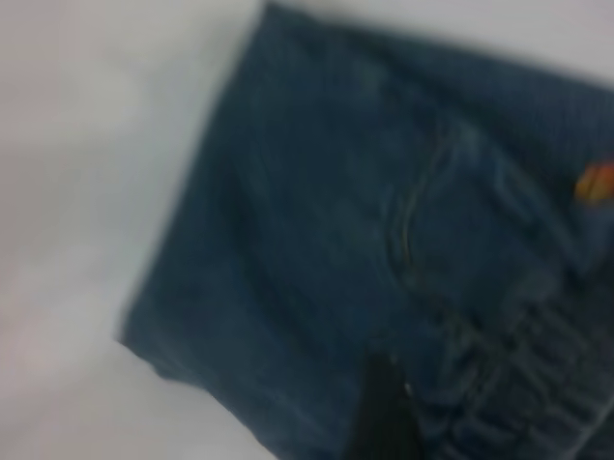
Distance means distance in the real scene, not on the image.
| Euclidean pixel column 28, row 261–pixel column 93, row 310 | 0.058 m |
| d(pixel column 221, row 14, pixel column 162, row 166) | 0.098 m |
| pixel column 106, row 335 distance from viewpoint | 0.369 m |
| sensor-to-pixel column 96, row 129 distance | 0.377 m |
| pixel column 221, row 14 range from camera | 0.355 m |
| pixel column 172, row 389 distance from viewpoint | 0.353 m |
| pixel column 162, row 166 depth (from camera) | 0.362 m |
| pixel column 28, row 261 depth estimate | 0.388 m |
